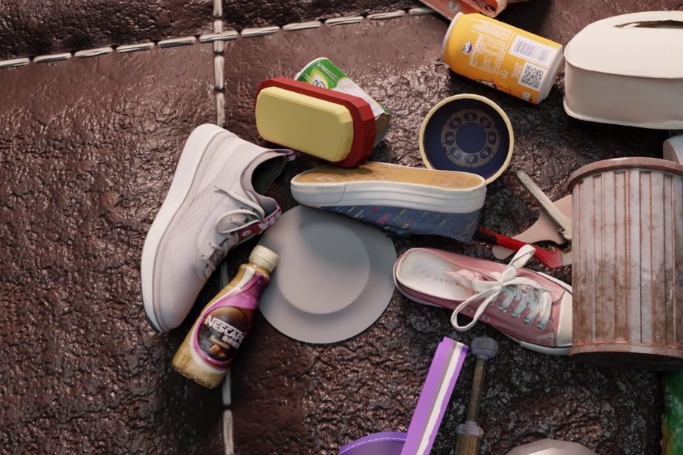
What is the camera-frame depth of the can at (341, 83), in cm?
86.9
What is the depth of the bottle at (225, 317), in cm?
78.6
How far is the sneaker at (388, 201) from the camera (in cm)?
81.8
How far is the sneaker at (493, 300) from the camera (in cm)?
75.9
